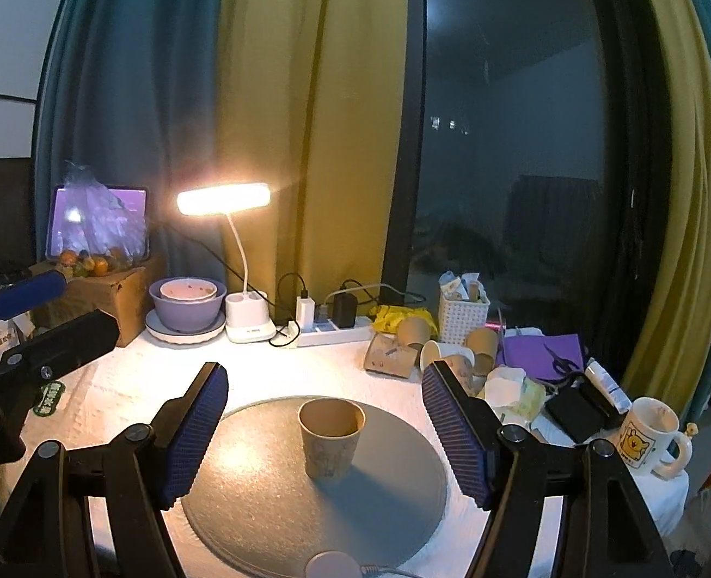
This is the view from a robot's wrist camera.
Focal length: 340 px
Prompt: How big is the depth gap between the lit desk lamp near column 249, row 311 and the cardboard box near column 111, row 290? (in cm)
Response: 19.8 centimetres behind.

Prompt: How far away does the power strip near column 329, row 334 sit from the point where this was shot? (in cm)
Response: It's roughly 69.0 centimetres from the lens.

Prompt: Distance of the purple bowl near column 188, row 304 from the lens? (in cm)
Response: 58.0 centimetres, roughly.

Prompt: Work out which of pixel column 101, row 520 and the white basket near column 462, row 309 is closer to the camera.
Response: I'd say pixel column 101, row 520.

